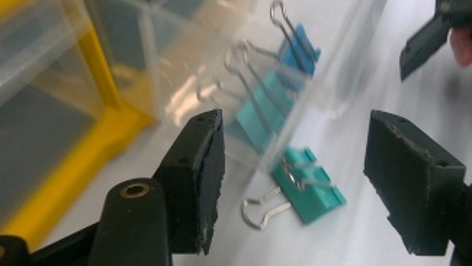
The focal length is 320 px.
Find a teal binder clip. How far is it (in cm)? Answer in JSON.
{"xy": [314, 196], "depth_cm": 16.9}
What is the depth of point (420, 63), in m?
0.20
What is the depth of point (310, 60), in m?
0.21
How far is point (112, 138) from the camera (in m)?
0.17
